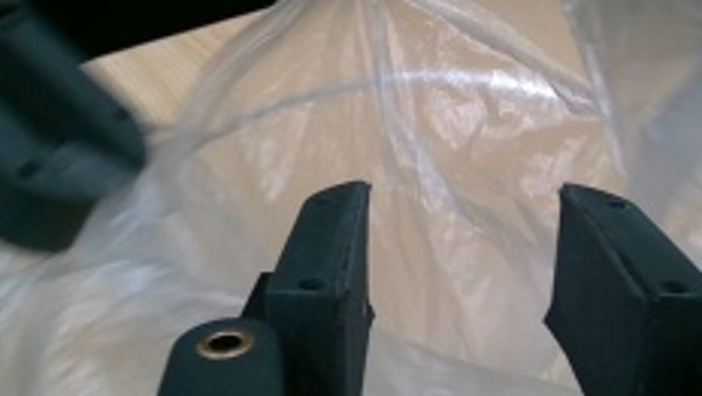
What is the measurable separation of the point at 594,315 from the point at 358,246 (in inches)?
1.31

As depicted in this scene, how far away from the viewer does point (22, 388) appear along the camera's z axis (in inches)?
12.35

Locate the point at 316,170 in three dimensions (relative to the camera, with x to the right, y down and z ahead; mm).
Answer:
(-20, -16, 393)

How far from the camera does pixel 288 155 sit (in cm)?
40.1

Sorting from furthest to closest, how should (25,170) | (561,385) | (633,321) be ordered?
(561,385) > (25,170) > (633,321)

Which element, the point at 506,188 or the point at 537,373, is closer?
the point at 537,373

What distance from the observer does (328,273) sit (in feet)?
0.255

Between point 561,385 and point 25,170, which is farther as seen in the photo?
point 561,385

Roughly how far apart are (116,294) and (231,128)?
0.416ft

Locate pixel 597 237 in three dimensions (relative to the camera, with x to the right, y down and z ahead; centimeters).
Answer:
(3.3, 0.5, 8.7)

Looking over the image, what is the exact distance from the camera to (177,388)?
0.064 meters

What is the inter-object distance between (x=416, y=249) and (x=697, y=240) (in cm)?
15.4

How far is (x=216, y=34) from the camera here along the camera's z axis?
527 millimetres

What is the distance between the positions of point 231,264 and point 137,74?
207 mm

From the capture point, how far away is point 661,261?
7.8 centimetres

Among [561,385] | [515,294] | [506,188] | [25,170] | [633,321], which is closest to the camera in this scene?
[633,321]

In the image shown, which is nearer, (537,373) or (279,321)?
(279,321)

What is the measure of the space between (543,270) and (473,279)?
37mm

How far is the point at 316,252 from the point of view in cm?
8.4

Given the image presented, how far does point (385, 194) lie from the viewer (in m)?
0.376

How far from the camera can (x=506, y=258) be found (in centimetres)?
34.4

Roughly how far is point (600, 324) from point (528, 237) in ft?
0.896

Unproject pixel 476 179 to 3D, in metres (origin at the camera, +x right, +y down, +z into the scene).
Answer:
(0.073, -0.011, 0.376)
